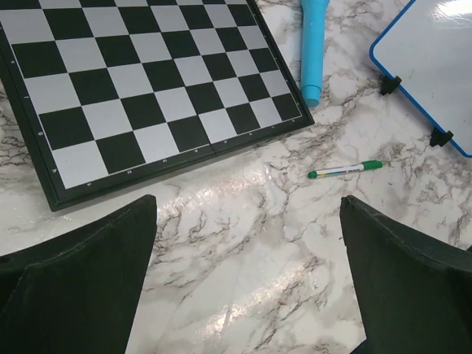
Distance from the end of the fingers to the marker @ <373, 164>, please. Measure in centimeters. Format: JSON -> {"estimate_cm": 38.0}
